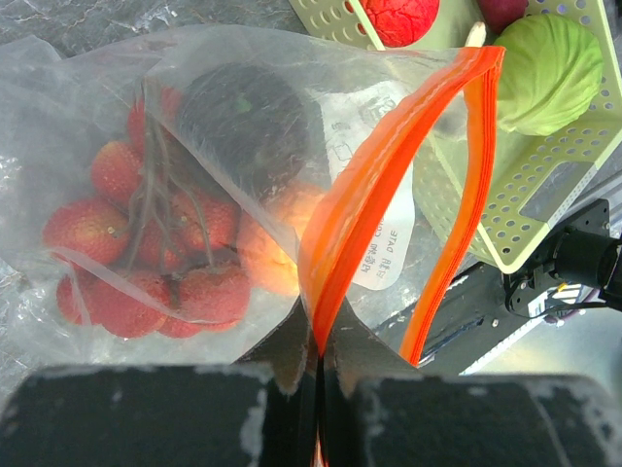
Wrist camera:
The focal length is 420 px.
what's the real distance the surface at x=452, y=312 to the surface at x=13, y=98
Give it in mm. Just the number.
417

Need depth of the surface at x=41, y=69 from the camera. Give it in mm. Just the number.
247

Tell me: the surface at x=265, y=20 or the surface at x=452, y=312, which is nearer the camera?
surface at x=265, y=20

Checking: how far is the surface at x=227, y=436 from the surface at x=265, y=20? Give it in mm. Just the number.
315

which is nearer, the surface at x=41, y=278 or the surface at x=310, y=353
surface at x=310, y=353

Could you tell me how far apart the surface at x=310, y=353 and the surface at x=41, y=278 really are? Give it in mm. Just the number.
246

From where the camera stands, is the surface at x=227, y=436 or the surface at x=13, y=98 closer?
surface at x=227, y=436

